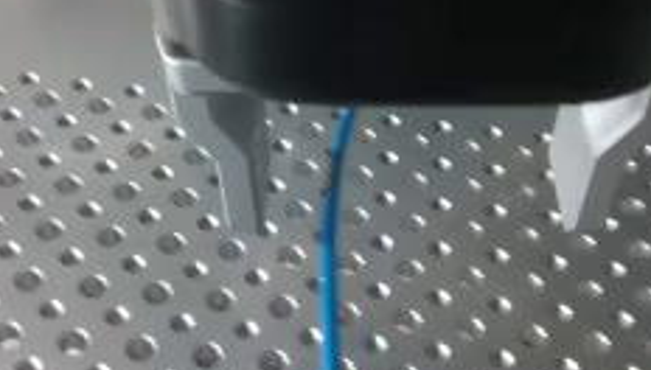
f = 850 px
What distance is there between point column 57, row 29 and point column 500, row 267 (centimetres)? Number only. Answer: 20.2
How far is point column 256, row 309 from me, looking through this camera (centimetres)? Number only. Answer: 27.0
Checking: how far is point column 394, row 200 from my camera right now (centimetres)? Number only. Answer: 30.3
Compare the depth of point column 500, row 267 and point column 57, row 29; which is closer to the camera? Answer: point column 500, row 267
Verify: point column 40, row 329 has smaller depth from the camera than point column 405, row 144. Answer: yep
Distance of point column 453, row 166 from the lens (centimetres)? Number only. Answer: 31.5
